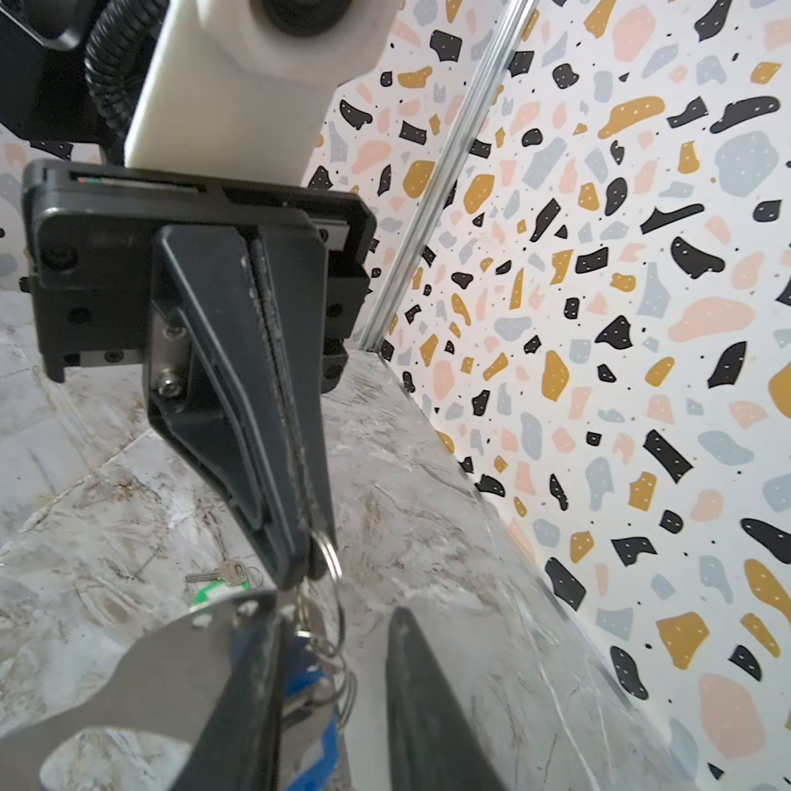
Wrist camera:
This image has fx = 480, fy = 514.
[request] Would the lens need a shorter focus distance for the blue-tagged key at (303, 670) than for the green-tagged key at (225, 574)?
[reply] Yes.
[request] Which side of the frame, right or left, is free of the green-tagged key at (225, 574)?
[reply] Right.
